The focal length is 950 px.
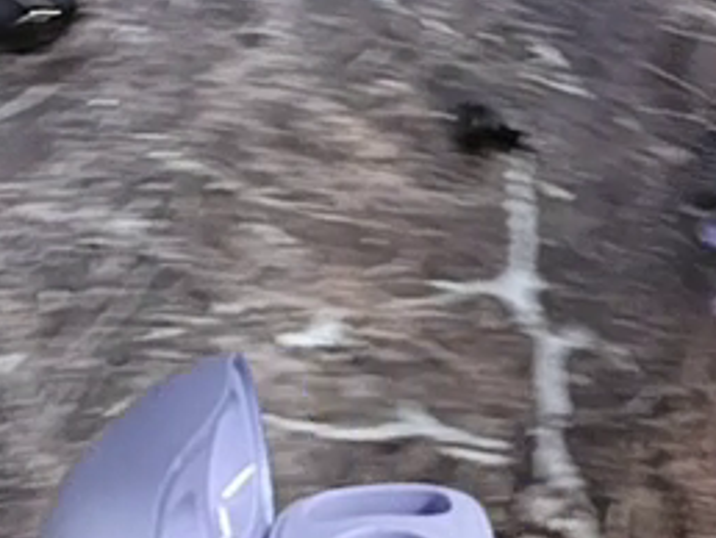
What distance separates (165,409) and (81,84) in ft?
1.00

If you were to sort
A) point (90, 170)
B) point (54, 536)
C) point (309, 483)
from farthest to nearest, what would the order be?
point (90, 170) → point (309, 483) → point (54, 536)

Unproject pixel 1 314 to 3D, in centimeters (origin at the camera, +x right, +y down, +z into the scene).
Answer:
(-11.0, 1.5, 28.1)

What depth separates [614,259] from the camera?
1.065 feet

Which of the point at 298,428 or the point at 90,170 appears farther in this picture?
the point at 90,170

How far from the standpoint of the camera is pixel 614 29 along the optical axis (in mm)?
453

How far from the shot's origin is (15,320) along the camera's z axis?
27.9 cm

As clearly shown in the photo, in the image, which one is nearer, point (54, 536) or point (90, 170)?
point (54, 536)

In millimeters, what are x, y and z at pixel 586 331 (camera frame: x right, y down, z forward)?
(73, 20, 298)

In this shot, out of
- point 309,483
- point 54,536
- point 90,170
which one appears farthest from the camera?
point 90,170

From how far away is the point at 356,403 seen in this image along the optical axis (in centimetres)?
27.0

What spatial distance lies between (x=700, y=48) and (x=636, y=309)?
0.20 meters

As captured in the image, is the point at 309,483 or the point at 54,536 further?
the point at 309,483

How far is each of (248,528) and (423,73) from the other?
0.32 m

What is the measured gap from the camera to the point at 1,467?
0.24 metres

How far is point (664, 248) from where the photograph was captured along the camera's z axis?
332mm

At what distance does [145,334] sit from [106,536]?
0.701 feet

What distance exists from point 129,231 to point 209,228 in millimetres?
27

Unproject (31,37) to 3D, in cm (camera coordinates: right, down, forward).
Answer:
(-14.1, -9.9, 38.5)

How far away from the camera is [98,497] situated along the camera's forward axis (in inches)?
3.04

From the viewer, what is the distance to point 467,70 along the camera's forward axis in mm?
410

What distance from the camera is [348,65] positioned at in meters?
0.40

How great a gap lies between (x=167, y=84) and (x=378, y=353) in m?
0.16
